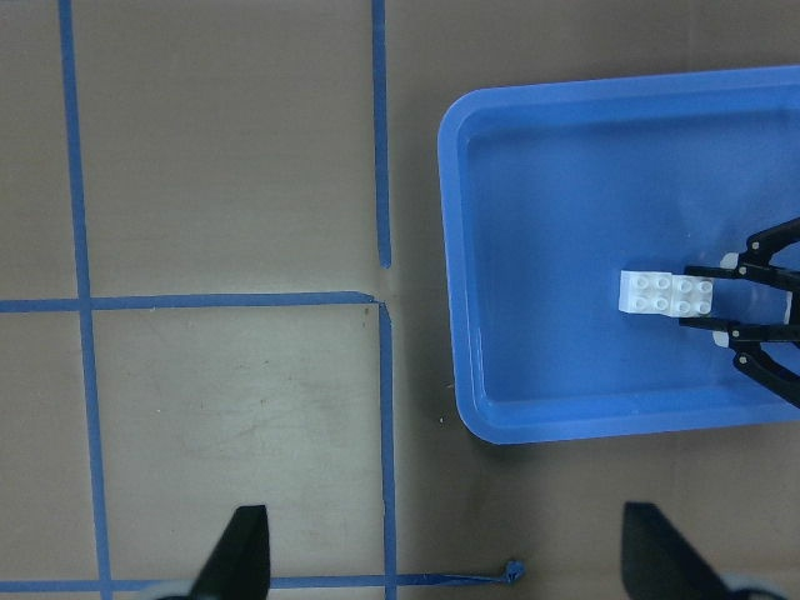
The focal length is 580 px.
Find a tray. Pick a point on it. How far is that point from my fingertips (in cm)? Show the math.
Where the fingertips would meet: pixel (448, 509), depth ≈ 16.0 cm
Tray: pixel (551, 188), depth ≈ 45.6 cm
Ahead = object depth - fingertip depth = 45.6 - 16.0 = 29.6 cm
Right of the fingertips ≈ 10.3 cm
Down from the fingertips ≈ -14.6 cm
Straight-line distance = sqrt(ahead^2 + right^2 + down^2) = sqrt(29.6^2 + 10.3^2 + (-14.6)^2) = 34.6 cm
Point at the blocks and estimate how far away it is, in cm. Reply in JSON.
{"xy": [666, 291], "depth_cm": 44.3}
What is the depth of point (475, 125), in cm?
43.9
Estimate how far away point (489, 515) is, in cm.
48.4
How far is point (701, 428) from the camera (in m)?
0.48
